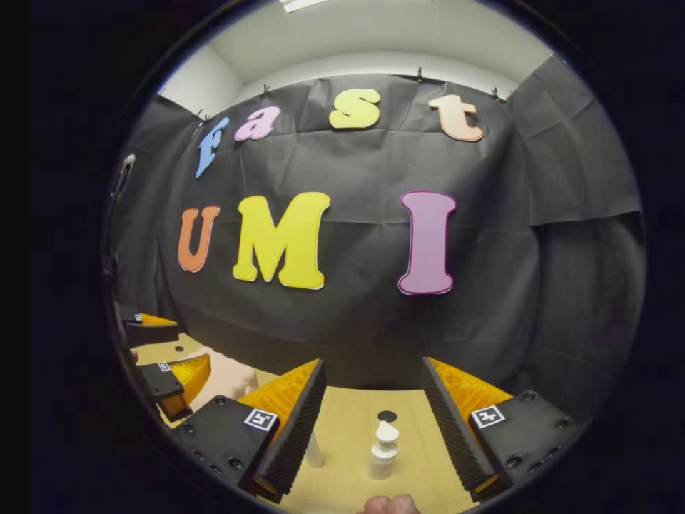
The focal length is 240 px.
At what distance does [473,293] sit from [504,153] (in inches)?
22.45

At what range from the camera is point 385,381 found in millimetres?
633

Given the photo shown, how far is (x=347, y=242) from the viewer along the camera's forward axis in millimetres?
650

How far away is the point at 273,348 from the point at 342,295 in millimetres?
320

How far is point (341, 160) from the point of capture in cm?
66.9

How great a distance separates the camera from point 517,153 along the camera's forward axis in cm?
60.3

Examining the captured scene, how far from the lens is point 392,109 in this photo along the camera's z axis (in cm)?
65.3

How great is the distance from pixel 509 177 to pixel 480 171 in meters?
0.127

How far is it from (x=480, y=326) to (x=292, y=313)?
1.884ft

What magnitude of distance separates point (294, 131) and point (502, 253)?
821 millimetres

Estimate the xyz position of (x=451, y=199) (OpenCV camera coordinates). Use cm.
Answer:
(30.5, -19.5, 60.5)

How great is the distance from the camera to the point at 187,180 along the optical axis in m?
0.785

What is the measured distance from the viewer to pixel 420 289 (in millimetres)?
607

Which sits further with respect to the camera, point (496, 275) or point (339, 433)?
point (496, 275)

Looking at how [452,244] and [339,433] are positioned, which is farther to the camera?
[452,244]

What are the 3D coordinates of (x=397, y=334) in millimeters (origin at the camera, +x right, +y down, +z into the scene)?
(154, 249, 624)

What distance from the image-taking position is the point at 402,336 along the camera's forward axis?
24.45 inches

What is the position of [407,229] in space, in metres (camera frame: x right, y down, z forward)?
(0.176, -0.088, 0.620)

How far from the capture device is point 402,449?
1.136 feet

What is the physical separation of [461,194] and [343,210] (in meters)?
0.347
